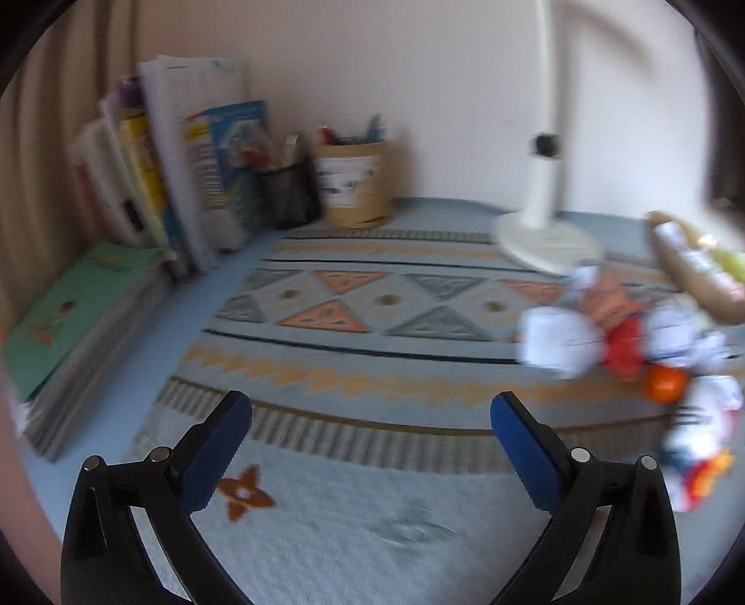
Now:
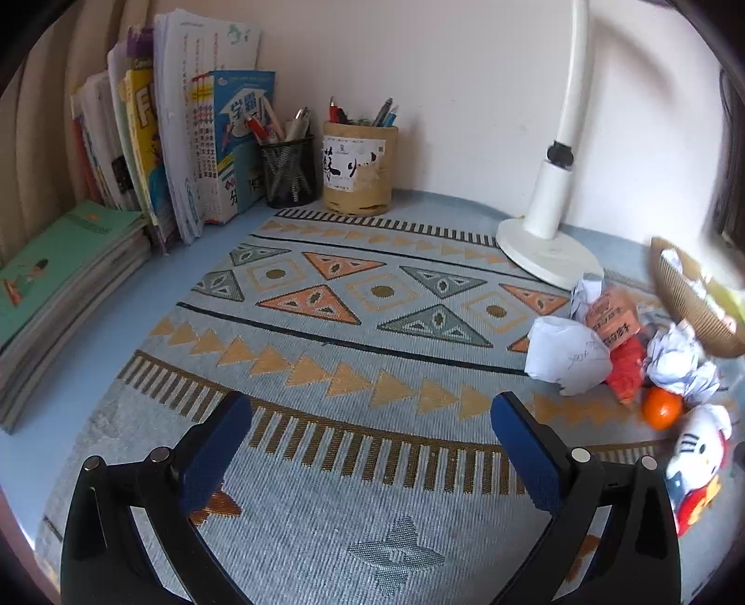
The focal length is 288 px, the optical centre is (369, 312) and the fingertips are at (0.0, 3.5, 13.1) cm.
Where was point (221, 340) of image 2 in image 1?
[247, 359]
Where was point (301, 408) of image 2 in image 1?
[322, 411]
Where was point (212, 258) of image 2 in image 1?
[231, 285]
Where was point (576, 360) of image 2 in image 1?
[573, 345]
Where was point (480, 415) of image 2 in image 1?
[483, 404]
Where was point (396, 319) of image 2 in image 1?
[402, 324]
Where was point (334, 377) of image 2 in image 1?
[349, 381]
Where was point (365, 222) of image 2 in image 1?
[367, 235]
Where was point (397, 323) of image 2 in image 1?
[404, 328]
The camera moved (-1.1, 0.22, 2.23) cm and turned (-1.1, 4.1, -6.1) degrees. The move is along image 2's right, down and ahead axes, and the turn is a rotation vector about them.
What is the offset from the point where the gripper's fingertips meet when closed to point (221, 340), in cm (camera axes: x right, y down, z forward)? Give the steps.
Same point in image 1: (247, 359)
Lens distortion: too large to triangulate
Depth: about 18.9 cm
Right of the camera: about -10.8 cm
Down from the camera: about 2.1 cm
From the fingertips = (right, down, depth) - fingertips = (-10.8, 2.1, 18.9) - (0.0, 3.5, 13.1) = (-10.8, -1.4, 5.8) cm
Is that point where the fingertips would close? no
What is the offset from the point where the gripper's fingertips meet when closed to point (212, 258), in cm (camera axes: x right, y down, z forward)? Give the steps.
Same point in image 1: (231, 285)
Lens distortion: too large to triangulate
Depth: about 27.3 cm
Right of the camera: about -16.9 cm
Down from the camera: about -5.7 cm
From the fingertips = (right, down, depth) - fingertips = (-16.9, -5.7, 27.3) - (0.0, 3.5, 13.1) = (-16.9, -9.2, 14.2) cm
Is that point where the fingertips would close? no
